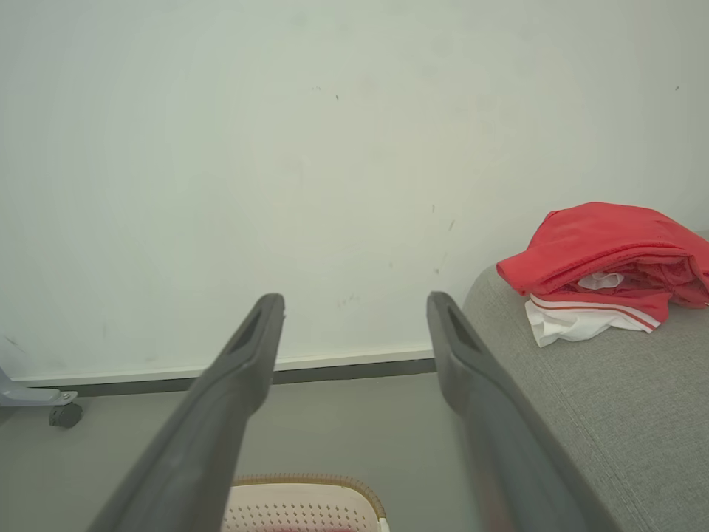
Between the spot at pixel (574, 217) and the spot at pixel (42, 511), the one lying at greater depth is the spot at pixel (42, 511).
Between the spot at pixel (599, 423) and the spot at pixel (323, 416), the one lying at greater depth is the spot at pixel (323, 416).
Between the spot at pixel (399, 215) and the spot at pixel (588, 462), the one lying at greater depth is the spot at pixel (399, 215).
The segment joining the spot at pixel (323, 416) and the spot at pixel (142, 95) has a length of 68.0cm.
